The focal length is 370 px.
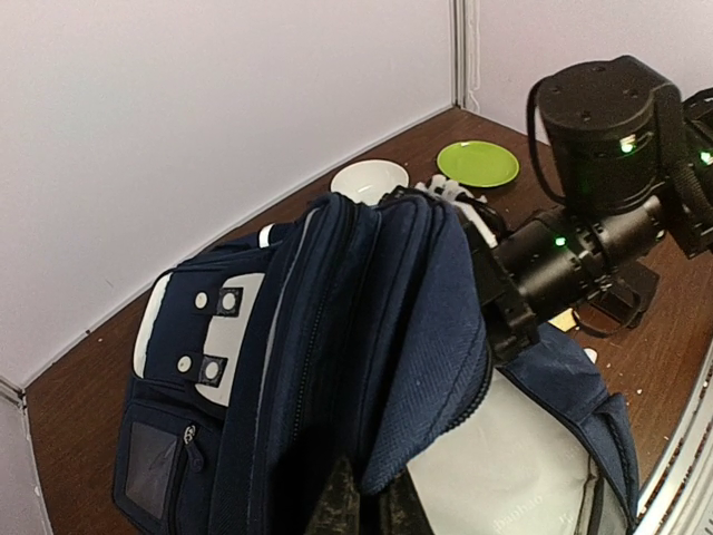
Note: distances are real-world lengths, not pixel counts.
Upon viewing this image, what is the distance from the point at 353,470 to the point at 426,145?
74.1 cm

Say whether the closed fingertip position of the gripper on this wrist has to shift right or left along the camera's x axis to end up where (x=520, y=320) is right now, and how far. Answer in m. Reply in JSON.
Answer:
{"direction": "right", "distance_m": 0.074}

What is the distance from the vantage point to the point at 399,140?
76.1cm

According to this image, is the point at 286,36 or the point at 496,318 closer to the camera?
the point at 496,318

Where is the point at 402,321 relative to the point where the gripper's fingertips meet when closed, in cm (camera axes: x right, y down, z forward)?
(0.9, -4.2, 0.4)

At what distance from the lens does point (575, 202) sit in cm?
17.6

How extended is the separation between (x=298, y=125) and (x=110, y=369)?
52.5 cm

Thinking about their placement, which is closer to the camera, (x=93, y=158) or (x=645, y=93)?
(x=645, y=93)

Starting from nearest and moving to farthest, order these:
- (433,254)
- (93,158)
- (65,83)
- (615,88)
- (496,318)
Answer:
(433,254)
(615,88)
(496,318)
(65,83)
(93,158)

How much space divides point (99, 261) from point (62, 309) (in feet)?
0.38

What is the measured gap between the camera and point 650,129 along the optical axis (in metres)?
0.12

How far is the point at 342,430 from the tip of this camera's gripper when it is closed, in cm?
1.7

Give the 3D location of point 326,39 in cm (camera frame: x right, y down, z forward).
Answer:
(-6.9, -42.3, 56.9)

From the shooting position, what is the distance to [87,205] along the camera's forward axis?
455 millimetres

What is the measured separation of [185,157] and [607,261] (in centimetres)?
58.0

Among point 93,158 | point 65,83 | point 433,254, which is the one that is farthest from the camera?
point 93,158

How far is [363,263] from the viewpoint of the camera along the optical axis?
119 millimetres

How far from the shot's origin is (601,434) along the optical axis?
0.692ft

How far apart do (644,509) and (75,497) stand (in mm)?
701

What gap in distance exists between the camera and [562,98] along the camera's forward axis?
0.14 m

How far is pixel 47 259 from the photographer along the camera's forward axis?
17.38 inches

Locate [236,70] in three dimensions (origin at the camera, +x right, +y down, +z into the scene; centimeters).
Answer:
(-20.3, -32.7, 50.5)

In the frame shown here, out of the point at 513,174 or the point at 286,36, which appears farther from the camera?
the point at 513,174

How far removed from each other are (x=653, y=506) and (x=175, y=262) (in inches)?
31.11

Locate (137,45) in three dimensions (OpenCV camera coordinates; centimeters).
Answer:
(-31.6, -32.3, 38.3)

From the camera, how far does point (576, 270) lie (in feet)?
0.61

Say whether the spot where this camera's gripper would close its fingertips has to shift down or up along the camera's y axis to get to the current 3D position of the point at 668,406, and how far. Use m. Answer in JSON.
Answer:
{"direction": "down", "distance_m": 0.102}
